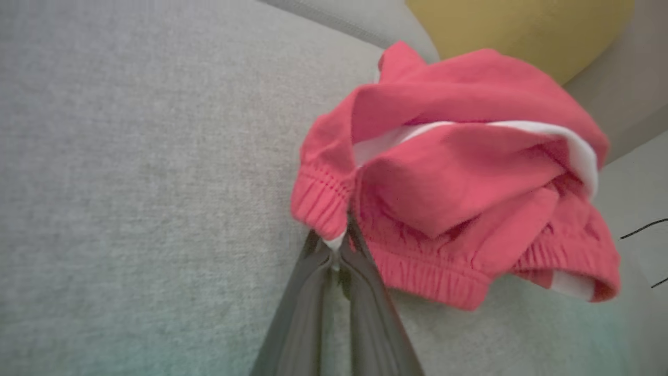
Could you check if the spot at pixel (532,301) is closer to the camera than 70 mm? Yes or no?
No.

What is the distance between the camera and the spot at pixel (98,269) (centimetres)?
7.1 cm.

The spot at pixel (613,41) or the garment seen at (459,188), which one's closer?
The garment seen at (459,188).

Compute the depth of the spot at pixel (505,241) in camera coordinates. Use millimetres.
103 mm.

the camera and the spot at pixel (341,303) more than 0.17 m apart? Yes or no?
No.

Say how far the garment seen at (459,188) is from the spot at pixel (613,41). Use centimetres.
92.5 cm.

